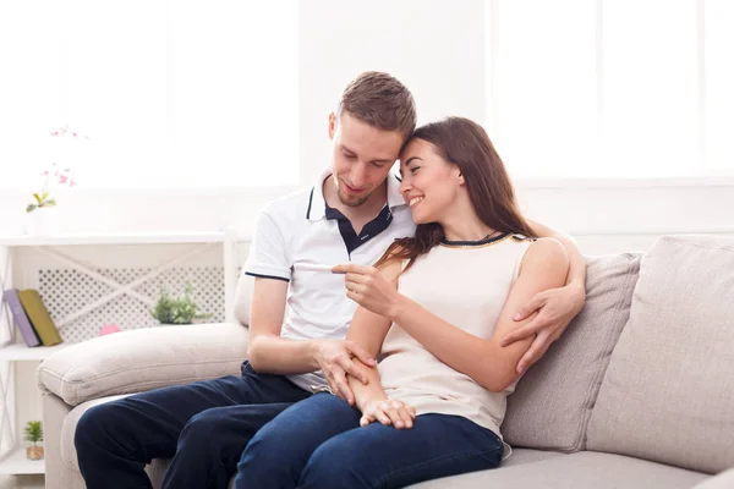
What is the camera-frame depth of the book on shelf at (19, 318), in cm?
335.4
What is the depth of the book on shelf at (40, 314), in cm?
337.9
